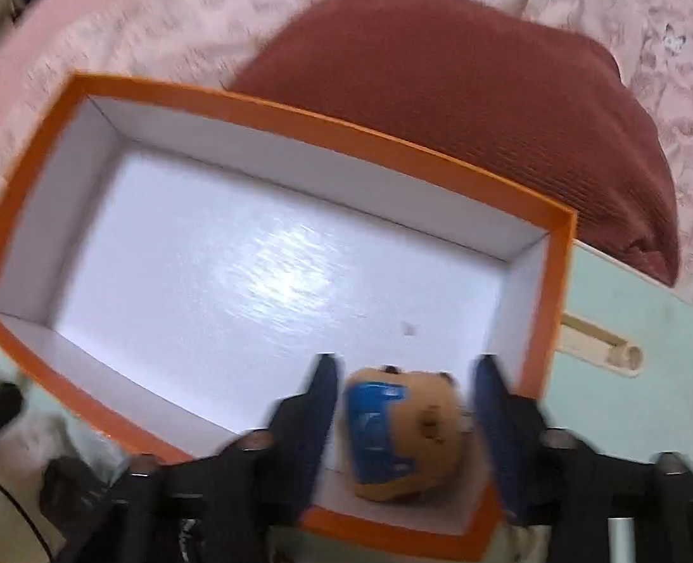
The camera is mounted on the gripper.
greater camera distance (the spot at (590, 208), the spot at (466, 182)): the spot at (590, 208)
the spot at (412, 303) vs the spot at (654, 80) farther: the spot at (654, 80)
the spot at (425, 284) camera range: 17.8 centimeters
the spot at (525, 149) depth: 17.7 centimeters
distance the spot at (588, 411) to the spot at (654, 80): 46.0 centimeters
